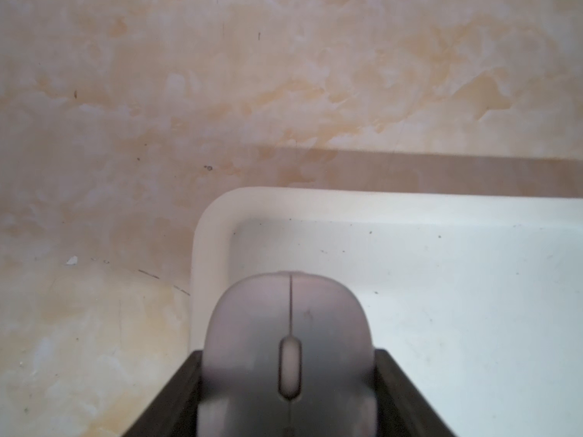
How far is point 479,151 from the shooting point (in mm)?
187

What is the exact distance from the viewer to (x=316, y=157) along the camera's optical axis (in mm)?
178

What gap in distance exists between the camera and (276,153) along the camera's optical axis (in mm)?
176

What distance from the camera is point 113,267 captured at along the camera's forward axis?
6.29 inches

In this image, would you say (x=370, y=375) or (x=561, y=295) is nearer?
(x=370, y=375)

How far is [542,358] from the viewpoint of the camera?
0.171 m

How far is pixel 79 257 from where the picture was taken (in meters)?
0.159

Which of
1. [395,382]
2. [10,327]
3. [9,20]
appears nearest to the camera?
[395,382]

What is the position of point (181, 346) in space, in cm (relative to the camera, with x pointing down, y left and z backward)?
(7.4, 6.8, -15.7)

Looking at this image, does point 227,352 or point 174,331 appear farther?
point 174,331

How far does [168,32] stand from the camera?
0.590 feet

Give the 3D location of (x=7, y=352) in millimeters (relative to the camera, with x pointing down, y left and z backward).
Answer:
(76, 171, -150)

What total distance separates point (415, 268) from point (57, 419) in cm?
23.5

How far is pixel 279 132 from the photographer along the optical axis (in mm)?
178

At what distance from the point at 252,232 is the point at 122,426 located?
0.435 ft

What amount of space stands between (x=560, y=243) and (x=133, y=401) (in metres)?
0.292

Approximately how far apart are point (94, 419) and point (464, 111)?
0.305m

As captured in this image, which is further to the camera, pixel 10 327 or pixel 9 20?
pixel 9 20

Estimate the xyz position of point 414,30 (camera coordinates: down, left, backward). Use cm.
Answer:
(-13.0, -9.0, -19.4)

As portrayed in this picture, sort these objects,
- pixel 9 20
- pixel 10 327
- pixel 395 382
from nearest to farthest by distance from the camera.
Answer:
pixel 395 382
pixel 10 327
pixel 9 20

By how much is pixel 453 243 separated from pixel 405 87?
0.352 ft

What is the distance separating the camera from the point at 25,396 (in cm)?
14.8

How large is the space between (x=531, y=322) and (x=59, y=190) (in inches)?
12.48
